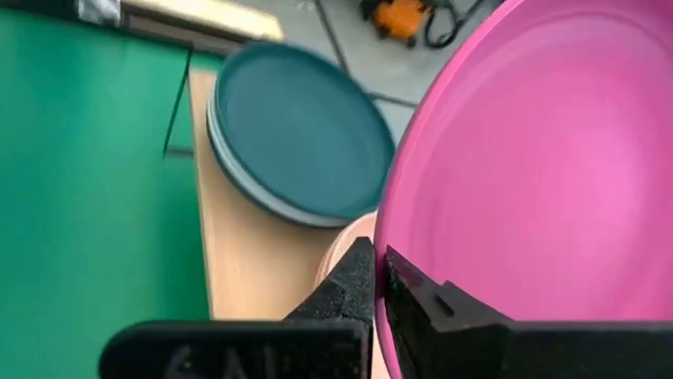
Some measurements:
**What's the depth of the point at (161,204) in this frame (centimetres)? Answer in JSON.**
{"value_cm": 40.9}

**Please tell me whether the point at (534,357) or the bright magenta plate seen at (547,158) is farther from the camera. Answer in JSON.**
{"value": "bright magenta plate seen at (547,158)"}

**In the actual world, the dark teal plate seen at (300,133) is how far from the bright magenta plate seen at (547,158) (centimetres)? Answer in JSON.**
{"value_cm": 22.0}

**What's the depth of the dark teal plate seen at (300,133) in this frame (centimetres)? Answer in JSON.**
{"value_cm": 31.7}

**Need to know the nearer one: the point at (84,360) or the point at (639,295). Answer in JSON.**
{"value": "point at (639,295)"}

